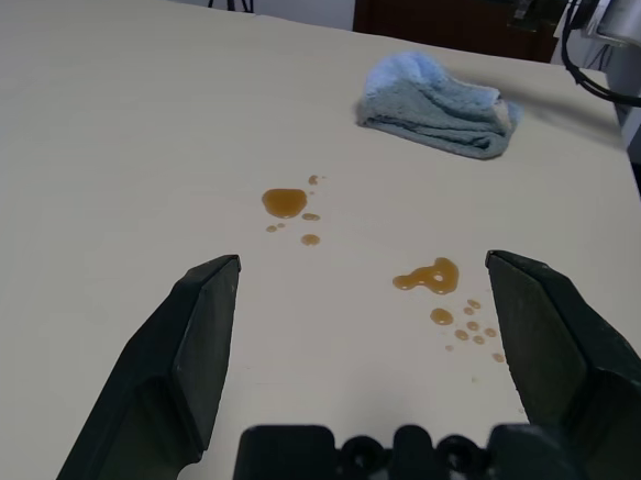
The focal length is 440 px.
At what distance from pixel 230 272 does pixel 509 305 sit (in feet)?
0.238

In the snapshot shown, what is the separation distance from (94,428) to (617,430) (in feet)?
0.281

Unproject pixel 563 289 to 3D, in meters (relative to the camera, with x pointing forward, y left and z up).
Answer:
(0.090, -0.052, -0.011)

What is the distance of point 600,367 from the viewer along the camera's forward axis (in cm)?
7.2

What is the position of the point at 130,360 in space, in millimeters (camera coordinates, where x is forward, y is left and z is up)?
(79, 35, -22)

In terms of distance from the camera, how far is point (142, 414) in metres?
0.074

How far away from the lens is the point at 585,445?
0.077 metres

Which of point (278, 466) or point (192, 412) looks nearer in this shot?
point (278, 466)

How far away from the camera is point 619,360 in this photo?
0.073 m

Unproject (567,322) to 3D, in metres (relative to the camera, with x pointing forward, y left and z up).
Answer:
(0.082, -0.048, -0.016)

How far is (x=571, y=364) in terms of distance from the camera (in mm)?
78

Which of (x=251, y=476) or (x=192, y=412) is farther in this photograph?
(x=192, y=412)

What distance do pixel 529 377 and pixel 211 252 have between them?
20.7 cm

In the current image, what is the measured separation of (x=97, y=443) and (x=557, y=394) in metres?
0.081

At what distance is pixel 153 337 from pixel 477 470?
6.1cm

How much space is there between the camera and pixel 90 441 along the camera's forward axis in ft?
0.215

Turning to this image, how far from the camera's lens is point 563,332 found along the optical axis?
0.267 feet

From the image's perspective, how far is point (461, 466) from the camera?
59 millimetres

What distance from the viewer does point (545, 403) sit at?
0.085m
